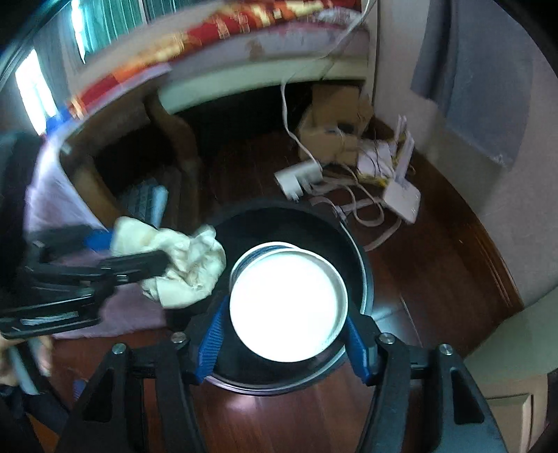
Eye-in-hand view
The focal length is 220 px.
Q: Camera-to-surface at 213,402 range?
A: approximately 0.341 m
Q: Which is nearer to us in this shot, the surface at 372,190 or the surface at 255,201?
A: the surface at 255,201
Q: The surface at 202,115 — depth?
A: approximately 0.746 m
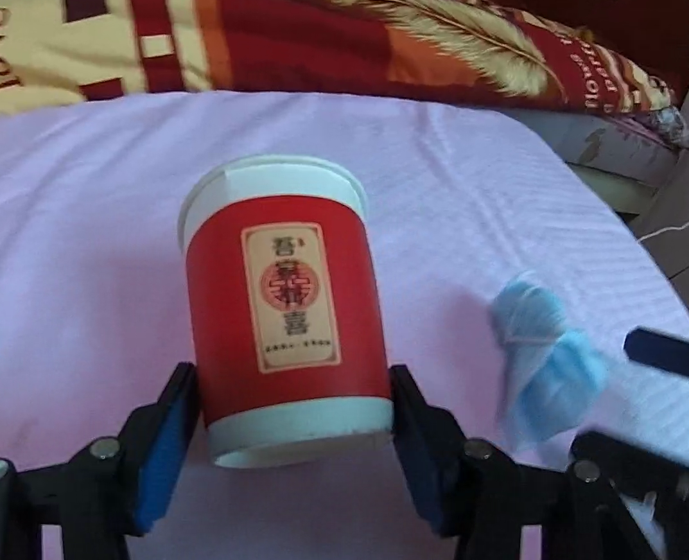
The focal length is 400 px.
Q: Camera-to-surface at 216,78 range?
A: approximately 0.305 m
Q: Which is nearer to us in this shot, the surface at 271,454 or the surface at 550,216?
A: the surface at 271,454
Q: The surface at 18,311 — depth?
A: approximately 0.127 m
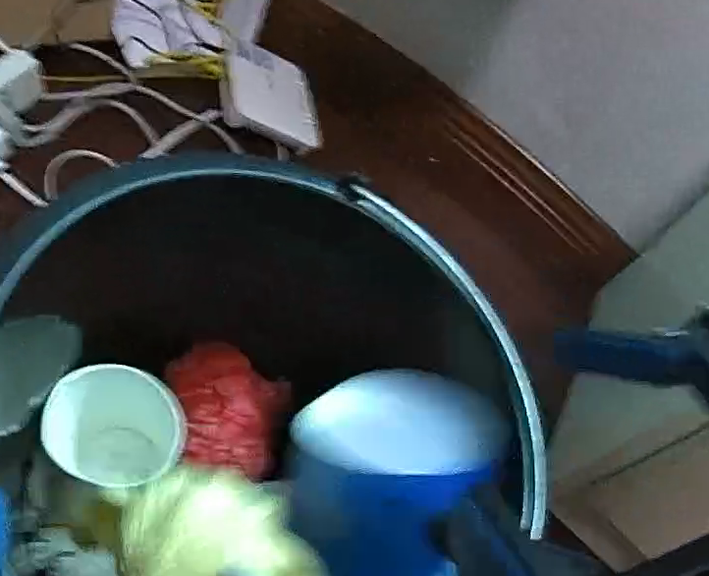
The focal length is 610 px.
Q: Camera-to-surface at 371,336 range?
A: approximately 0.325 m
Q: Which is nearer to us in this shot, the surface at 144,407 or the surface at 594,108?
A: the surface at 144,407
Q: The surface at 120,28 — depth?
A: approximately 0.624 m
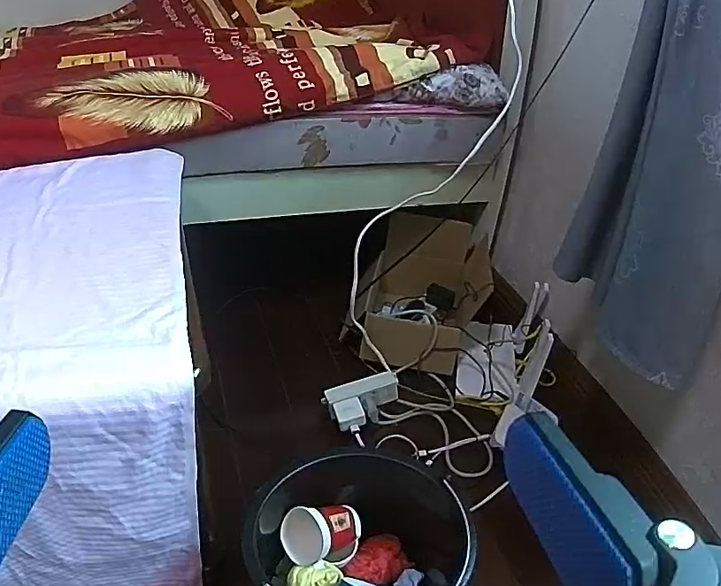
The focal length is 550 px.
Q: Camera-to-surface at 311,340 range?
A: approximately 1.158 m
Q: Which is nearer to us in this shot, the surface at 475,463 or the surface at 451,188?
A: the surface at 475,463
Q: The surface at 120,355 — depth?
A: approximately 0.418 m
